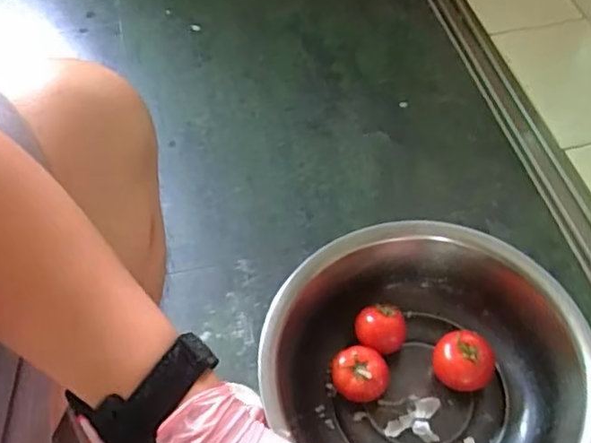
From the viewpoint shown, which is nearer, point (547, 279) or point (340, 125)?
point (547, 279)

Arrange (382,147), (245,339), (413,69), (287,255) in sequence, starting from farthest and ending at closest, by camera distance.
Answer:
(413,69) → (382,147) → (287,255) → (245,339)

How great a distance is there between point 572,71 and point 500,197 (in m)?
0.380

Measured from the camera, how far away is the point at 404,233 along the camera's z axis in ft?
2.636

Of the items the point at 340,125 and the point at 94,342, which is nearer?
the point at 94,342

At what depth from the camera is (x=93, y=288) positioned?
0.310 m

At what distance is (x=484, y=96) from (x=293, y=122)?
1.117ft

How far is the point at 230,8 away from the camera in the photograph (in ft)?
4.094

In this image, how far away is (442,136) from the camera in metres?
1.028

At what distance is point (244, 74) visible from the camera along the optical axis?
44.52 inches

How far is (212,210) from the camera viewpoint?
0.954 metres

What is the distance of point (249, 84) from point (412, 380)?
0.592 m

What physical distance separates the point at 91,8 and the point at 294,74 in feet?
1.446

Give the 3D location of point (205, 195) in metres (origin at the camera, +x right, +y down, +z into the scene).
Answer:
(-0.139, -0.040, 0.969)

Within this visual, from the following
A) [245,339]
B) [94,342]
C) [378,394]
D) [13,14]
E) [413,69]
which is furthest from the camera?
[13,14]

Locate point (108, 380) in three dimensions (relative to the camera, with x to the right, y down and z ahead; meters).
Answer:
(-0.100, 0.085, 0.332)

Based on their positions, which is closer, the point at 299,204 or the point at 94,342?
the point at 94,342

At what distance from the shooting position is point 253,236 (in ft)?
3.030

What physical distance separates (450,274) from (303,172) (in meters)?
0.300

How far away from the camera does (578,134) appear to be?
3.583 feet

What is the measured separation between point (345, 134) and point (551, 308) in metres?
0.446

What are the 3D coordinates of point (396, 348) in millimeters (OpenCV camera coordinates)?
(128, 160, 786)

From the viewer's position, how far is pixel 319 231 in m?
0.940
